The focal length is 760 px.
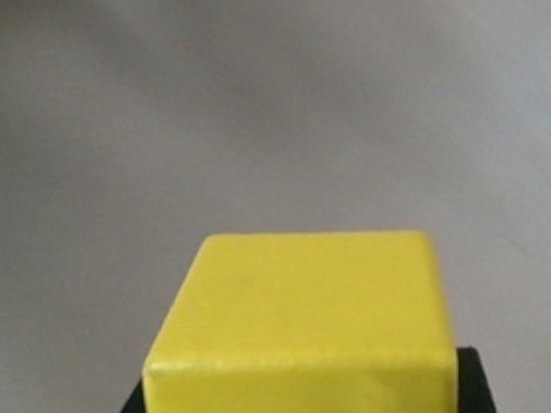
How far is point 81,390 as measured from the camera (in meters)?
0.453

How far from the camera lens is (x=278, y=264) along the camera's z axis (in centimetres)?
16.1

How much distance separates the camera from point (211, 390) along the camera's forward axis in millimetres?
130

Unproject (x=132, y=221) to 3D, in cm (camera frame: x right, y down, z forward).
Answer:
(-7.5, 0.7, 42.4)

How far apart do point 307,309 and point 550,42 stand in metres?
0.268

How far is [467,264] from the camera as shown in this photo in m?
0.391

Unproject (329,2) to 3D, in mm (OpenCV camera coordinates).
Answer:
(27, -102, 374)

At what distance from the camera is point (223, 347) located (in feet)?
0.433

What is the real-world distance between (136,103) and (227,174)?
6.1 cm

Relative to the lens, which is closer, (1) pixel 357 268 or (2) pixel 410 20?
(1) pixel 357 268

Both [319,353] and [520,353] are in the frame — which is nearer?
[319,353]

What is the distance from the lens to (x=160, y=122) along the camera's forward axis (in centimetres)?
40.8

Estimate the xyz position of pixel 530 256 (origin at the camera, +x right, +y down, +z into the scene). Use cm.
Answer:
(13.0, 2.6, 38.3)

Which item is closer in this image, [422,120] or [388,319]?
[388,319]

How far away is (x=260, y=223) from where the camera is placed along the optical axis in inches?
16.10

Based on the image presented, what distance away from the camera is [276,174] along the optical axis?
401 millimetres

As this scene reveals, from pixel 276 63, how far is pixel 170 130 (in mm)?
67

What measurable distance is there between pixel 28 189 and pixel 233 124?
0.120 metres

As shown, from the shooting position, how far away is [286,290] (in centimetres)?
14.9

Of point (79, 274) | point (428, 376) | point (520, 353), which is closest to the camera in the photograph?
point (428, 376)

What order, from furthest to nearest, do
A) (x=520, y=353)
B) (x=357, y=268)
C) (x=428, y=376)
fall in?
(x=520, y=353) → (x=357, y=268) → (x=428, y=376)

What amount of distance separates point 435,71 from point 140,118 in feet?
0.513

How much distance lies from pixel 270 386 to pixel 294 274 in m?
0.031
